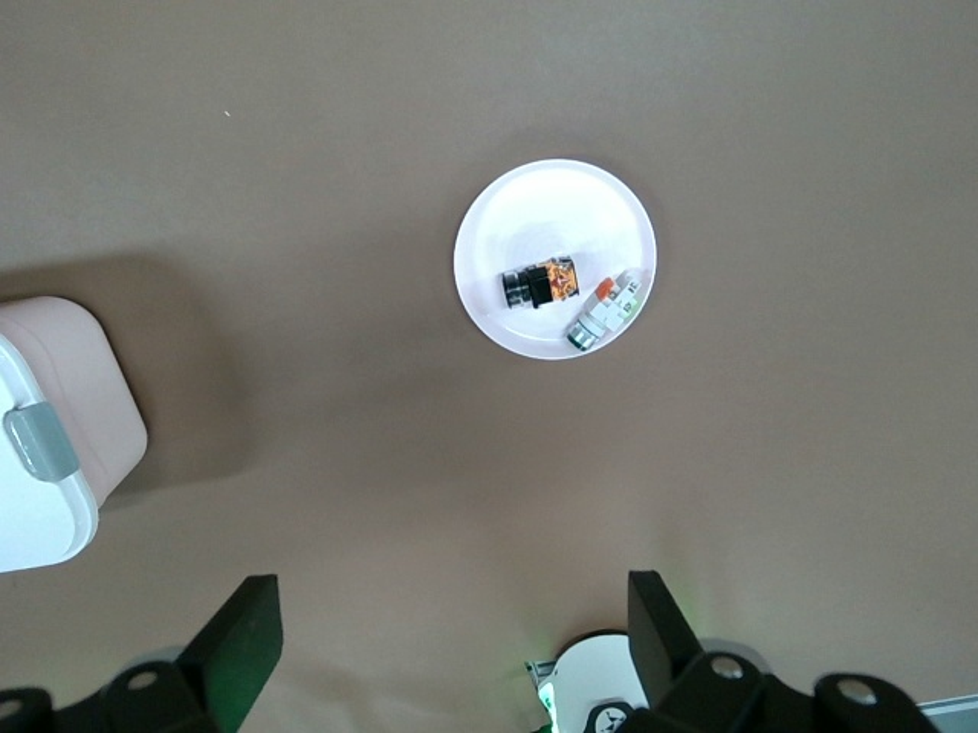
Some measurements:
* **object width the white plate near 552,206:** 185 millimeters.
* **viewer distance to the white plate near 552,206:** 538 millimeters.
